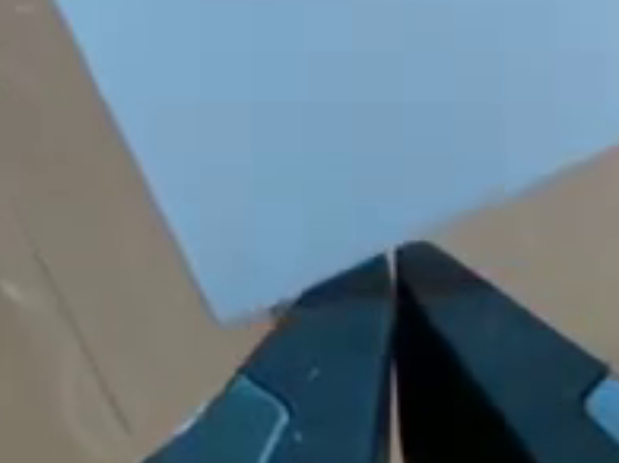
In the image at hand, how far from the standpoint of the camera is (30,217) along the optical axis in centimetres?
13.9

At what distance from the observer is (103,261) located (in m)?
0.14

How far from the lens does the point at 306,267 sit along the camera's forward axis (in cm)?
13.3

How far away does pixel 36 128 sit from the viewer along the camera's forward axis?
0.440 ft

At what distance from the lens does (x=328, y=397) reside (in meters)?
0.07

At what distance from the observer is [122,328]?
0.481 feet

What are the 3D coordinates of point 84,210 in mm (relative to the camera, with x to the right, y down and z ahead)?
(-30, -3, 139)

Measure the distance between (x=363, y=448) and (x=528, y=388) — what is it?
0.048 ft

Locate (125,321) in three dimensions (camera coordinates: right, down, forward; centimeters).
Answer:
(-2.6, 1.2, 14.6)

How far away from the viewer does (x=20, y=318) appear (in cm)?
14.4

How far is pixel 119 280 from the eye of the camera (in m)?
0.14

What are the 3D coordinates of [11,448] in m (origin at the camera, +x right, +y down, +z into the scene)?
(-0.043, 0.031, 0.151)

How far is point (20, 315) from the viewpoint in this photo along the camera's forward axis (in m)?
0.14
